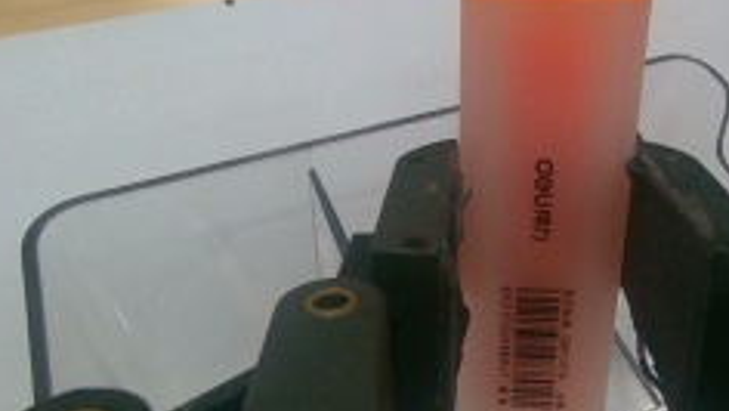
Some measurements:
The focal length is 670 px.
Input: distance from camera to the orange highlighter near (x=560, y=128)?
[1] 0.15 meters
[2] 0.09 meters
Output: 2
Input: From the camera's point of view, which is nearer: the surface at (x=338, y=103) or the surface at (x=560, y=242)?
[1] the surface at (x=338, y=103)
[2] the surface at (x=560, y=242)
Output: 2
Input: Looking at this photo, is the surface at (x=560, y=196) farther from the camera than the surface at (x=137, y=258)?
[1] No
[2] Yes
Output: 1
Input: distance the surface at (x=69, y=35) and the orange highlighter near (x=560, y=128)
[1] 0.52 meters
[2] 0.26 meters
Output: 2
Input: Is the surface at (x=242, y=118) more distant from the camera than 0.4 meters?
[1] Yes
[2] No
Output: 2
